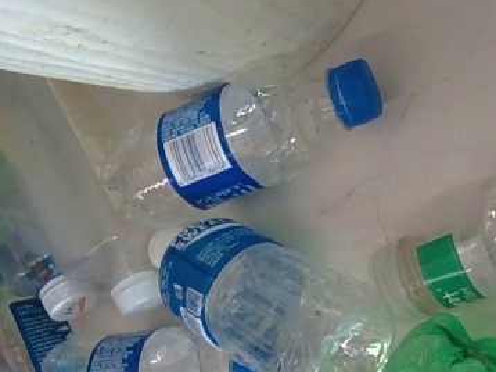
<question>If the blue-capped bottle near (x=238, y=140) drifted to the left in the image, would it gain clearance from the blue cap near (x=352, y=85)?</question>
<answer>yes</answer>
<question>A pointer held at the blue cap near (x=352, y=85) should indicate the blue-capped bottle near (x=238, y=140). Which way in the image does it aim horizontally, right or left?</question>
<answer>left</answer>
